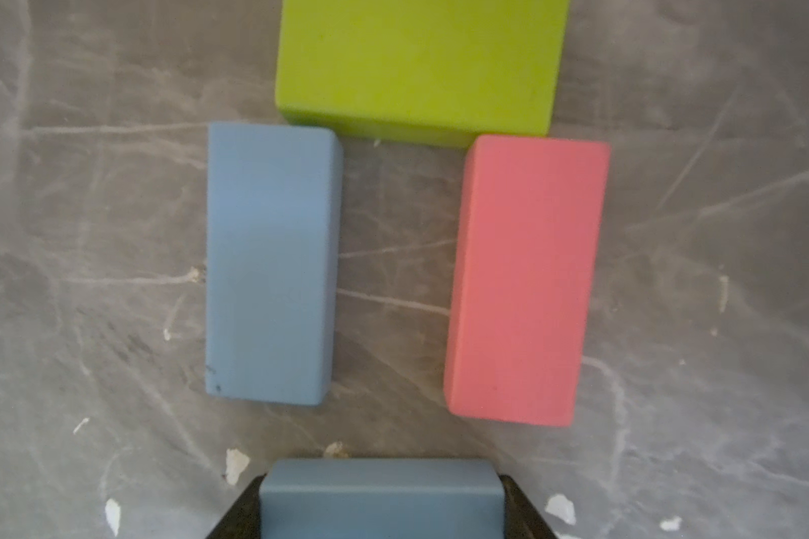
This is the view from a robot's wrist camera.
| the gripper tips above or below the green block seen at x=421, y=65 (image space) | below |
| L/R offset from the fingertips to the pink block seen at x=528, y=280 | right 3.3 centimeters |
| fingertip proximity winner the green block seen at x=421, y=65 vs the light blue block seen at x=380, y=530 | the light blue block |
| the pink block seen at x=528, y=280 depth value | 7.5 centimeters |
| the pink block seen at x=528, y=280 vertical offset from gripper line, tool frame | up 5.8 centimeters |
